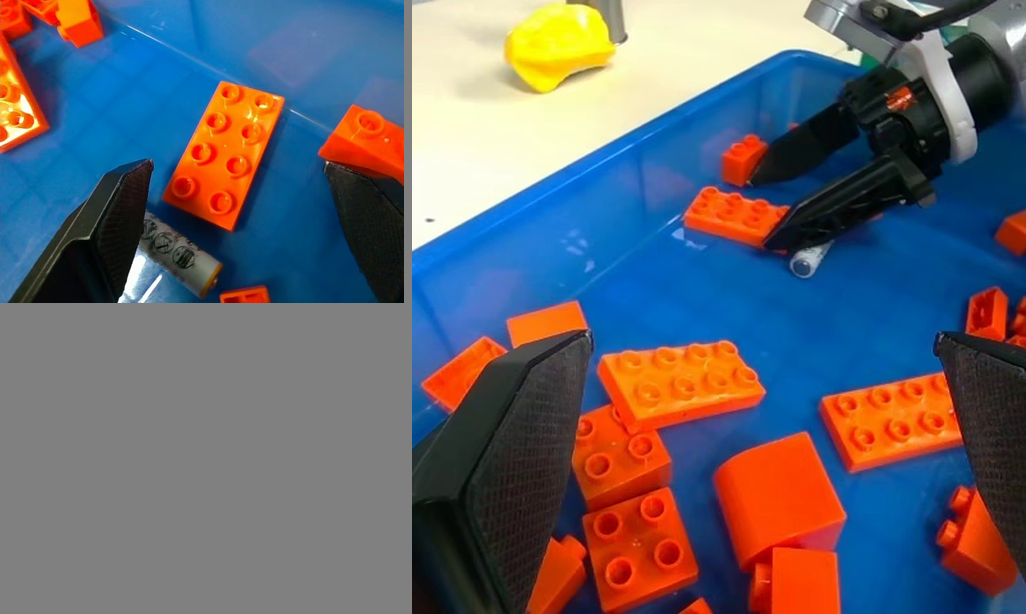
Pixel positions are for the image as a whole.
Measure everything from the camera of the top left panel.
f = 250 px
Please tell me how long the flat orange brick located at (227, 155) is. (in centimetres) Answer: 6.1 centimetres
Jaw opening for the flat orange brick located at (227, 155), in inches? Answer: 1.2 inches
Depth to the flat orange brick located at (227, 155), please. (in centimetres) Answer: 10.3 centimetres
